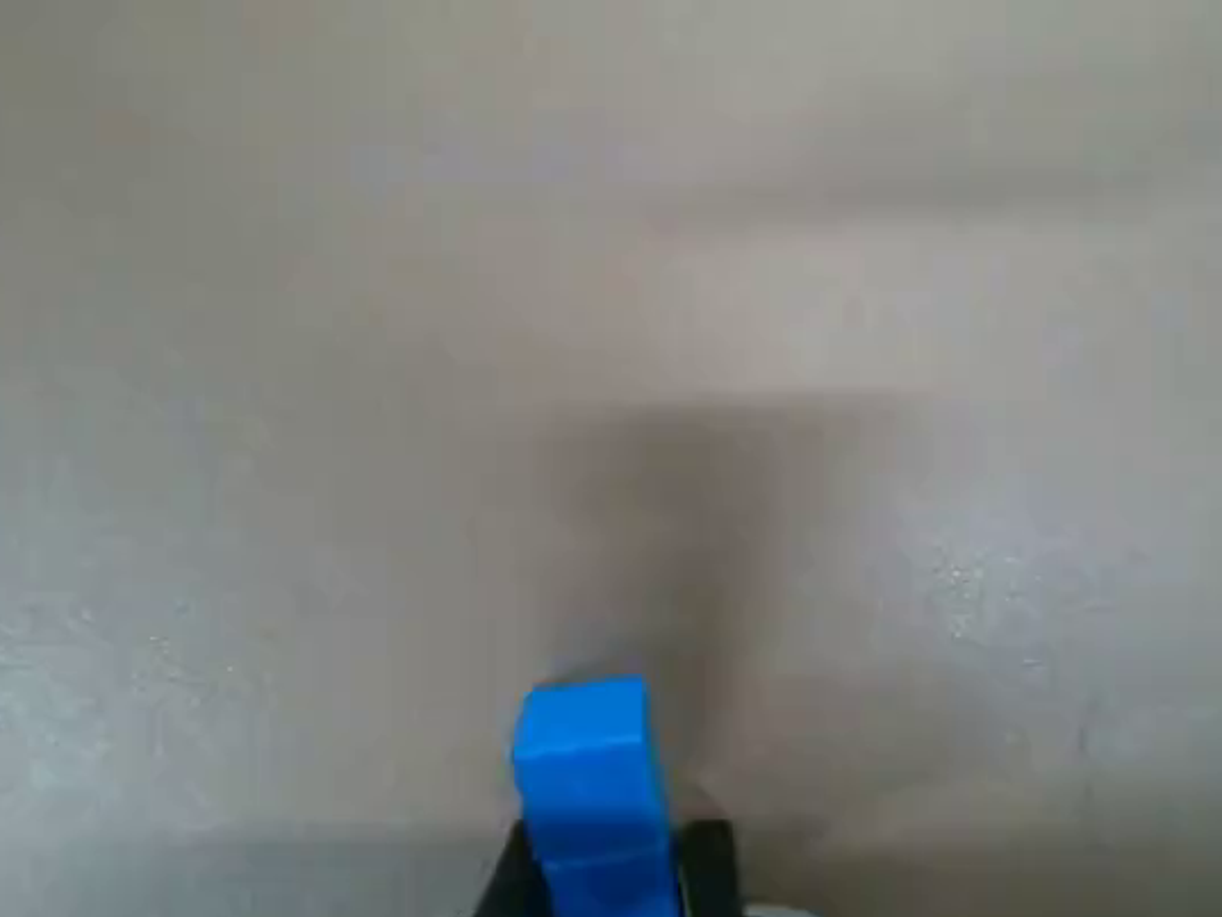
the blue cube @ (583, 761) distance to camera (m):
0.121
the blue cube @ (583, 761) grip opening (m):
0.019
